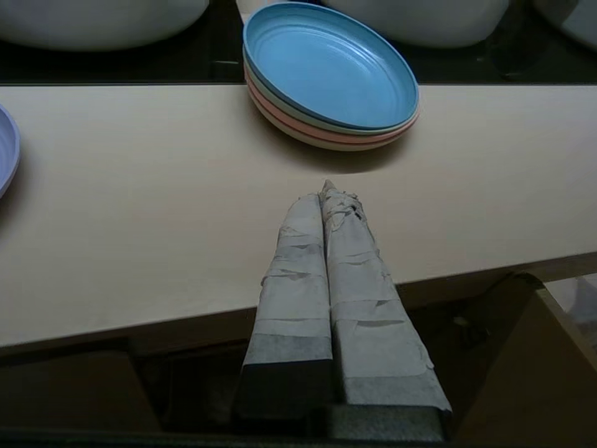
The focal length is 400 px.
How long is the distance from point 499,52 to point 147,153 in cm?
54.9

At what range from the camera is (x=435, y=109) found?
49.4cm

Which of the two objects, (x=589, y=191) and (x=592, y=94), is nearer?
(x=589, y=191)

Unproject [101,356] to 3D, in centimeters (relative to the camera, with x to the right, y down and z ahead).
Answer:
(-14.2, 9.6, 28.6)

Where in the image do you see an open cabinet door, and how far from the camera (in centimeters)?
(549, 373), 40.4 centimeters

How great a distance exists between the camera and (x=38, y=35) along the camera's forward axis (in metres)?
0.395

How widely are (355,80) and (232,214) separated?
22.4 cm

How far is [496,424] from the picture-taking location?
487mm

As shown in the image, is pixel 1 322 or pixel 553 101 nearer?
pixel 1 322

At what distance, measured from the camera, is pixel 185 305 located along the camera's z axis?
0.954 feet

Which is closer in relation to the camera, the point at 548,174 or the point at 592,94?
the point at 548,174

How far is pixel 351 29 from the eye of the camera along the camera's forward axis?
477 millimetres

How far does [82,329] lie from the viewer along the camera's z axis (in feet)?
0.872

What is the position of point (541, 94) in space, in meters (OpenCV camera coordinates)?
(0.344, -0.183, 0.569)

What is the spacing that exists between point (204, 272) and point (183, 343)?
6.1 cm

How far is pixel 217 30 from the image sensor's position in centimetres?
49.9

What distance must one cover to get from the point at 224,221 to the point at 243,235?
21 millimetres

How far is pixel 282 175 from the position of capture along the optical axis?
1.255 feet
